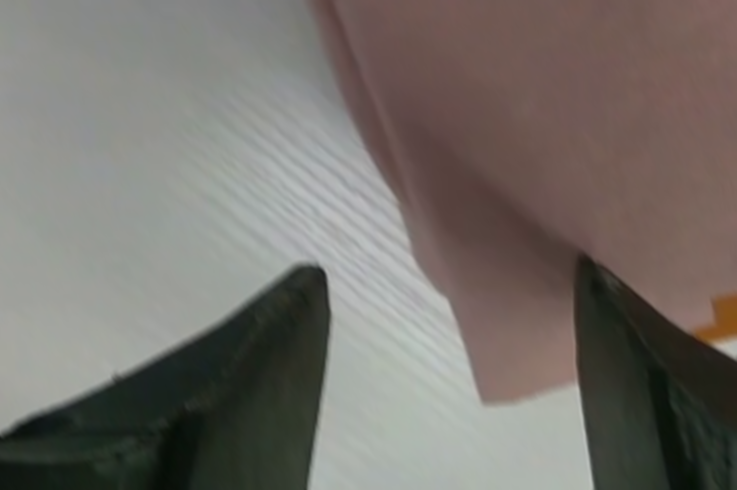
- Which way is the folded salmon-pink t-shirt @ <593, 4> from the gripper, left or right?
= right
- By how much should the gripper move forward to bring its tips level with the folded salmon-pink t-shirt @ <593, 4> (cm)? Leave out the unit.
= 3.6
